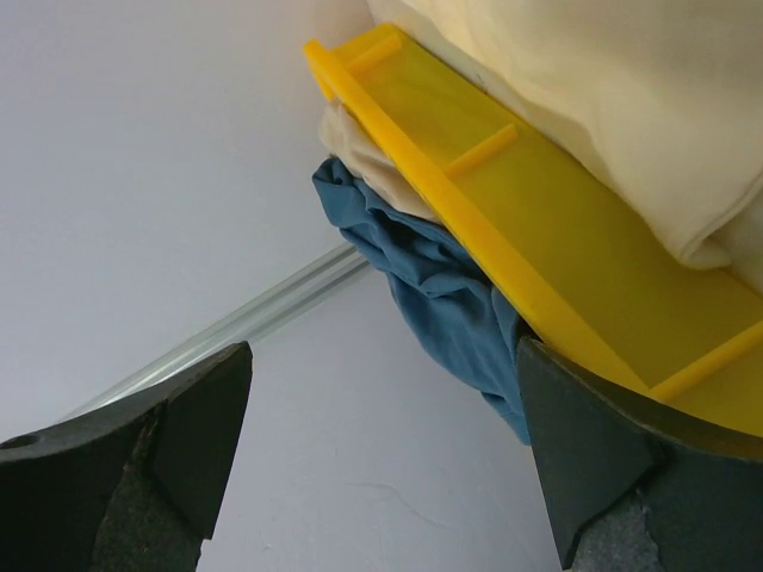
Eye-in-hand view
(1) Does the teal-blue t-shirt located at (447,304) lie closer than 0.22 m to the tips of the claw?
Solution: yes
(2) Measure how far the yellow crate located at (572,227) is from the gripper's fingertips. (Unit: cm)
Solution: 8.5
